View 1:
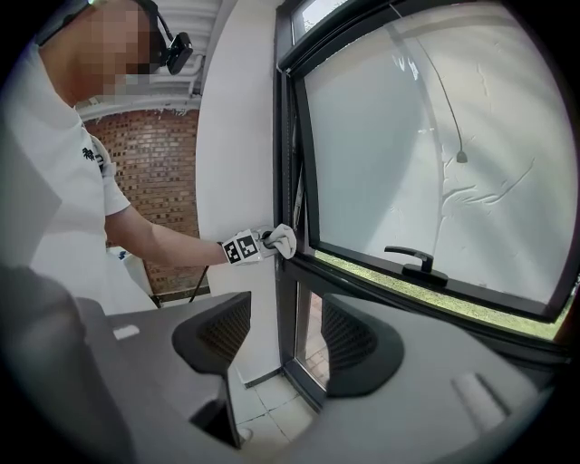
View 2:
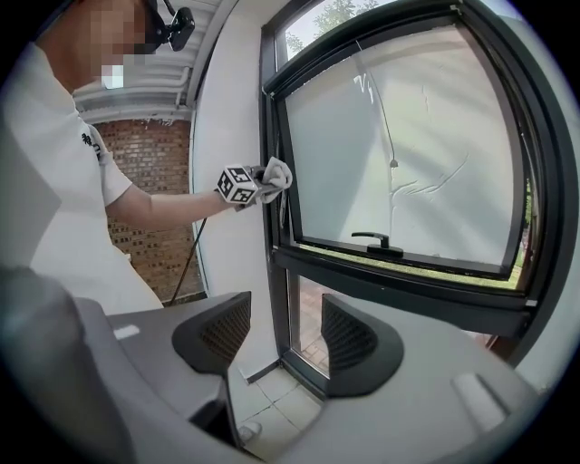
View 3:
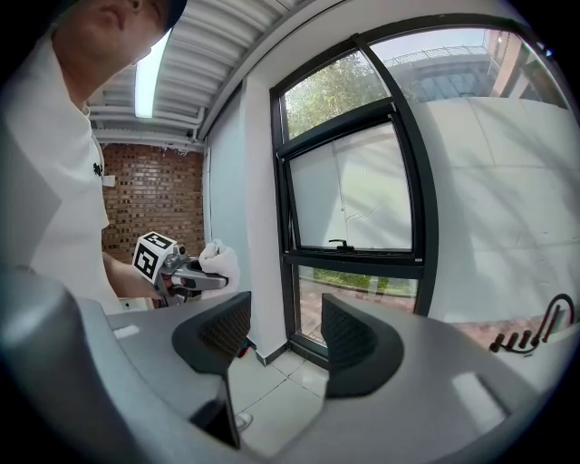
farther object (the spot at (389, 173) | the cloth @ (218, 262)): the spot at (389, 173)
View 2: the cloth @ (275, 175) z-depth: 382 mm
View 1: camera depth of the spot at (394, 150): 254 mm
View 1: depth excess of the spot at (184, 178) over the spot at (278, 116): 834 mm
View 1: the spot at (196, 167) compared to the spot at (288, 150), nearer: the spot at (196, 167)
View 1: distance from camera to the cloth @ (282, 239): 400 mm
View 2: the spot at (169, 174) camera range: 1186 mm
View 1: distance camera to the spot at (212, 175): 371 mm
